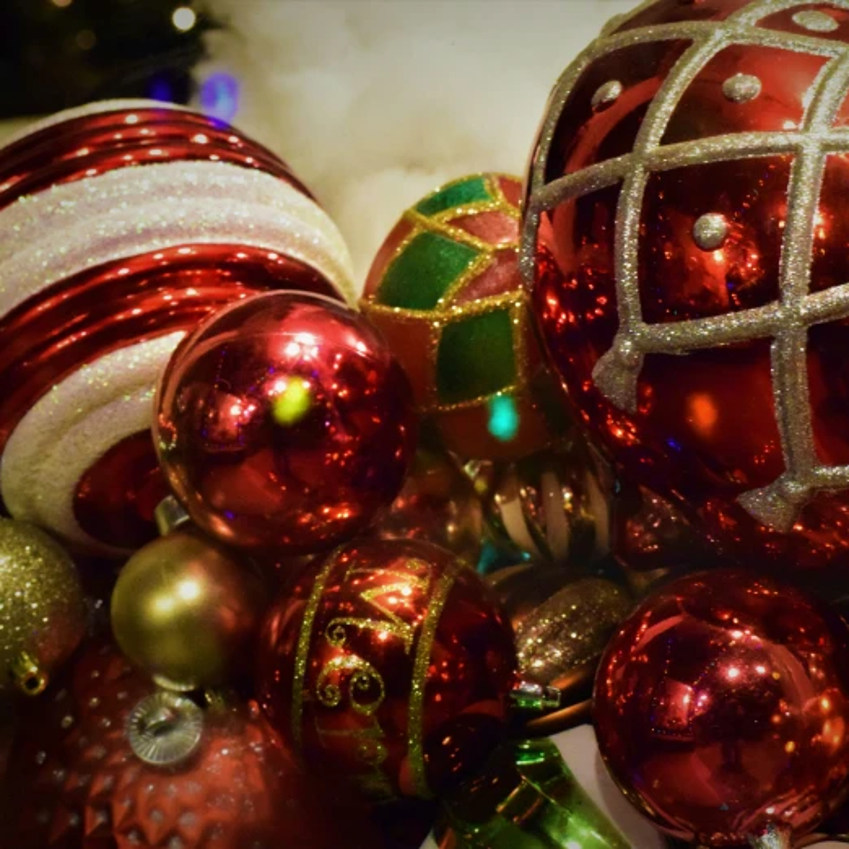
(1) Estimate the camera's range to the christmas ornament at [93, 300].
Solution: 475 millimeters.
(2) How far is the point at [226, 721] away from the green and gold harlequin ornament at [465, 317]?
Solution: 153 millimeters.
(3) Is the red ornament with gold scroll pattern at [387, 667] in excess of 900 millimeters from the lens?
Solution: No.
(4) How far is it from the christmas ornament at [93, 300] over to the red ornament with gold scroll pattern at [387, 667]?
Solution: 157 millimeters.
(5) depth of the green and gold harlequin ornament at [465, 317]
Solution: 485 millimeters.
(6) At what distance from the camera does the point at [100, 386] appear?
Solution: 474 millimeters.
